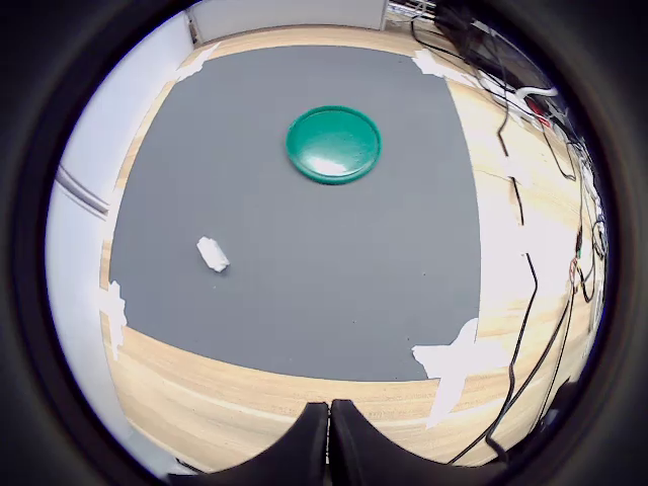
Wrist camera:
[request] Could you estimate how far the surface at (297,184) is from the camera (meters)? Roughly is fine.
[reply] The surface at (297,184) sits about 0.24 m away.
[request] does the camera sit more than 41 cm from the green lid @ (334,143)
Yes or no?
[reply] no
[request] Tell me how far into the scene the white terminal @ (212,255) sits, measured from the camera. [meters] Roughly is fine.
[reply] Somewhere near 0.20 m.
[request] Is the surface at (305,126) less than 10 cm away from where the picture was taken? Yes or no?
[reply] no
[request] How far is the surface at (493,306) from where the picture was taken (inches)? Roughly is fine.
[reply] 8 in, roughly.
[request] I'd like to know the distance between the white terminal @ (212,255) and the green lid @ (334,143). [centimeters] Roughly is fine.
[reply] approx 14 cm
